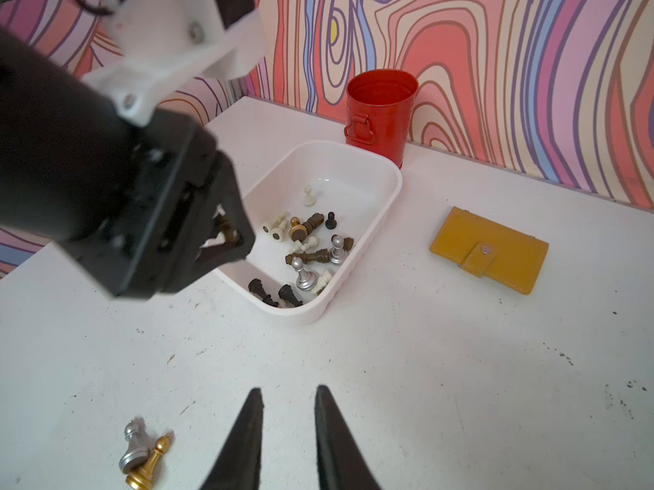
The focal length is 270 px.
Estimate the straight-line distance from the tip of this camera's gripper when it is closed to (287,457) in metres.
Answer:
0.200

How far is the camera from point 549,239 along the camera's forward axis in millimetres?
380

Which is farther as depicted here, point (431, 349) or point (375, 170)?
point (375, 170)

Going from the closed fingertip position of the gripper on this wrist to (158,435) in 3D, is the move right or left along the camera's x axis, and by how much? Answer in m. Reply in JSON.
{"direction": "left", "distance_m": 0.155}

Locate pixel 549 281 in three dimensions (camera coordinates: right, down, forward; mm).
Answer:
(247, 38, 348)

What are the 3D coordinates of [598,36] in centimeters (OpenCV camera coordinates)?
(29.8, -21.7, 34.9)

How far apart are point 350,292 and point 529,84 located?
35.5 cm

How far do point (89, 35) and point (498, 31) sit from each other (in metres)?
0.610

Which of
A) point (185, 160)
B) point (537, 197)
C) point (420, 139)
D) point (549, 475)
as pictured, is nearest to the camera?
point (185, 160)

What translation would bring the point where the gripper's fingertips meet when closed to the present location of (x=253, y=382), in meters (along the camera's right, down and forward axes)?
(-0.066, 0.085, 0.187)

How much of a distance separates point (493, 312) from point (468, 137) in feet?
0.936

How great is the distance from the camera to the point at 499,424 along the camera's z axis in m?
0.266

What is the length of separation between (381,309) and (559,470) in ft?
0.584

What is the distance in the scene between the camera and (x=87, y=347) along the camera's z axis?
300 millimetres

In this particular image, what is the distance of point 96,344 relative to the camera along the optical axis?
0.302 m

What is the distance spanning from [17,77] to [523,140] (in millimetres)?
542

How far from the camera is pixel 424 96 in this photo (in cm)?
48.1

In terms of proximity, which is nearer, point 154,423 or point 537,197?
point 154,423

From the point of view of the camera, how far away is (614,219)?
1.297 ft

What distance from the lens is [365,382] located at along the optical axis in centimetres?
28.3

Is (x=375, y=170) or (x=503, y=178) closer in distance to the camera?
(x=375, y=170)

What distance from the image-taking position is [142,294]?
3.97 inches

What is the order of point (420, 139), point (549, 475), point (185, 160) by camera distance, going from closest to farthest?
point (185, 160), point (549, 475), point (420, 139)

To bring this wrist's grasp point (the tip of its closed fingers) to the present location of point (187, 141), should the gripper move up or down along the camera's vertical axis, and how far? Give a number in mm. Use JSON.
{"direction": "up", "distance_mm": 88}

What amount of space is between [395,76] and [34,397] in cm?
59.5

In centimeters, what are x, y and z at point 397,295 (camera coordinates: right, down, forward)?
(8.0, 5.5, 33.9)

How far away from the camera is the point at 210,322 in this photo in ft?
1.047
